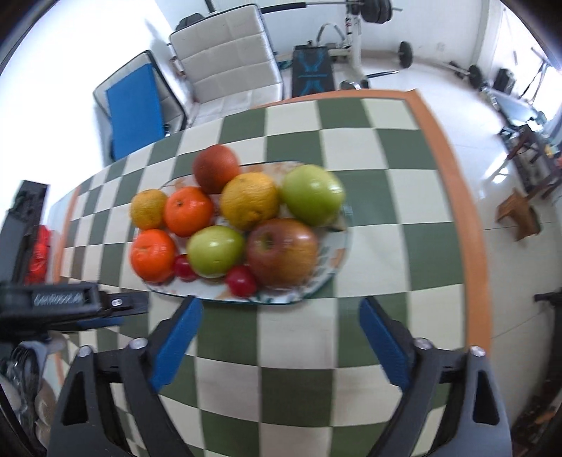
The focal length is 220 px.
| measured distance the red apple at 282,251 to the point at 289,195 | 2.1in |
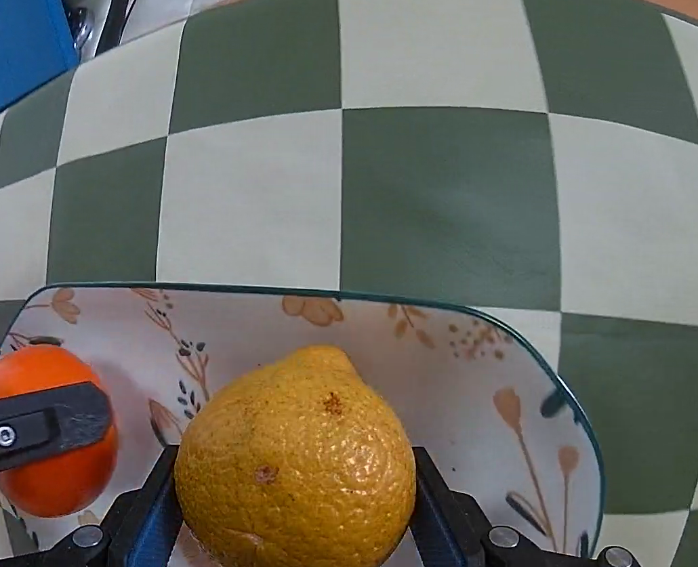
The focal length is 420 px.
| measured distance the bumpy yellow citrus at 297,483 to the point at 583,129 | 6.0in |
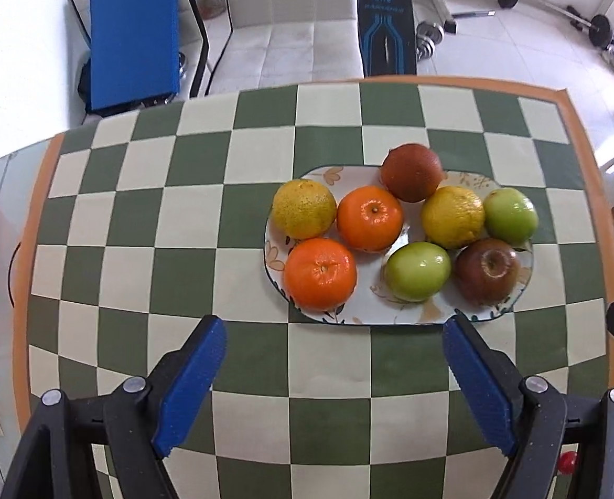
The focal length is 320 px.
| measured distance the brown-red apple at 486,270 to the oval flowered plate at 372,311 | 4.3in |
